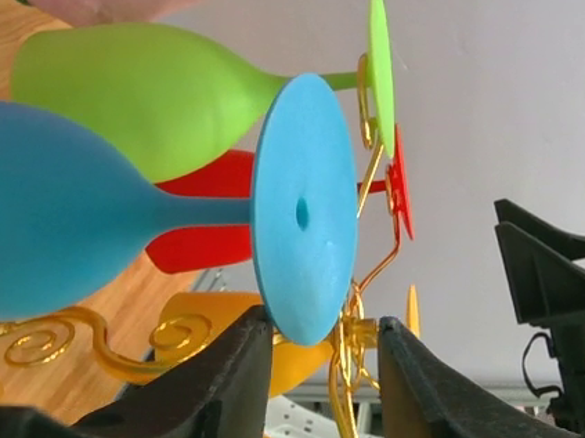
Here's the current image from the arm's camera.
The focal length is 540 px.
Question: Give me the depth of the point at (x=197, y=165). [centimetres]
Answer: 27.2 cm.

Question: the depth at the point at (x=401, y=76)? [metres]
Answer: 0.709 m.

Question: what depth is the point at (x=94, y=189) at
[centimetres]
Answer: 16.1 cm.

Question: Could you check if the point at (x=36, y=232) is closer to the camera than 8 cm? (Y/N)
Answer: N.

